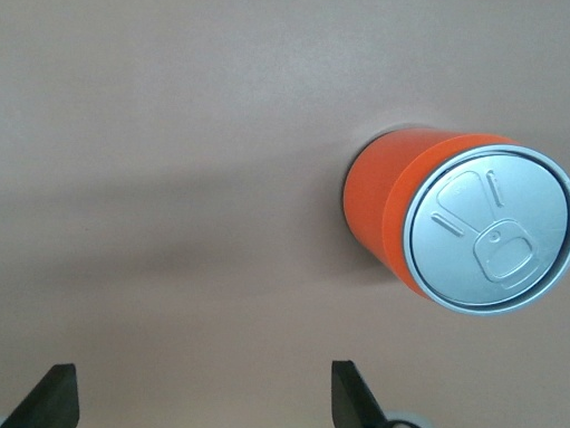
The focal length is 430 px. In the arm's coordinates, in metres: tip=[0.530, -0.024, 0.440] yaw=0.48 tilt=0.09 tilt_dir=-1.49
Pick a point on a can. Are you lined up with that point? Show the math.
Can: pixel (454, 227)
Where the gripper would land: (234, 189)
Gap right in the picture: about 0.209 m
Gap up in the picture: about -0.006 m
Picture right, in the arm's axes = (cos(yaw), sin(yaw)) = (cos(0.48), sin(0.48)) = (0.887, 0.462)
Picture up, in the arm's axes = (-sin(yaw), cos(yaw)) = (-0.462, 0.887)
Move = gap right * picture right + gap up * picture up = 0.209 * (0.887, 0.462) + (-0.006) * (-0.462, 0.887) = (0.188, 0.091) m
Goal = tip + move = (0.530, -0.024) + (0.188, 0.091) = (0.718, 0.067) m
Distance to move = sqrt(0.188^2 + 0.091^2) = 0.209 m
Lined up (within 0.02 m)? 0.209 >= 0.02, so no
